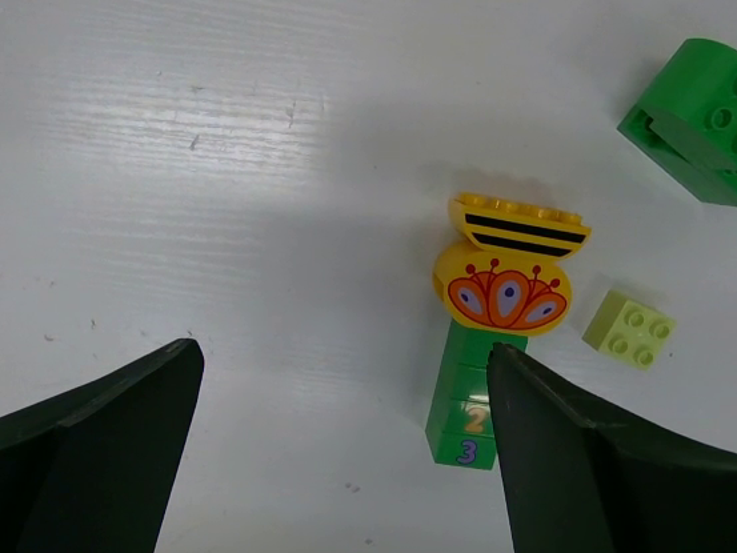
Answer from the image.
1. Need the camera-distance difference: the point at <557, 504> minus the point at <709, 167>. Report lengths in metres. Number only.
-0.14
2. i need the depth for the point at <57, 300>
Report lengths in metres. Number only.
0.27
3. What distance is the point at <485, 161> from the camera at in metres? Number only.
0.27
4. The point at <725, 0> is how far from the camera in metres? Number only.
0.26
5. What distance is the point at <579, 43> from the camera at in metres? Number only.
0.26
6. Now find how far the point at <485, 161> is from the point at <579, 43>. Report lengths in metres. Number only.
0.07
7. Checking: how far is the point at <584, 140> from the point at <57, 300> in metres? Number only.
0.29
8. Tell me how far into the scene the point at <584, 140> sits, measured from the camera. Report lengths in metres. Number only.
0.27
